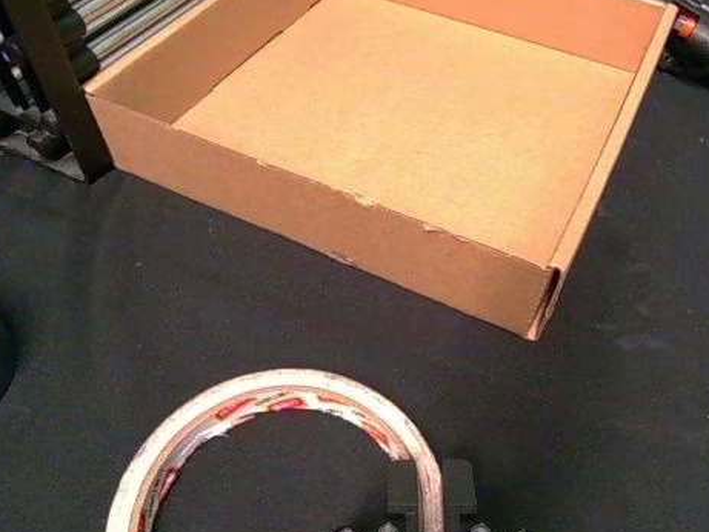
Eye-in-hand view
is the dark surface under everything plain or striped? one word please plain
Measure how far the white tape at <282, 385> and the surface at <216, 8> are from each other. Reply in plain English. About 19.3 centimetres, straight-line.
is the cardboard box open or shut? open at the top
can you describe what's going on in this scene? a roll of tape is at the bottom of the view, with its edge between the dark fingers of a gripper. behind it, a shallow, empty cardboard box sits on a black surface. some metal rods and dark parts are visible in the top left corner.
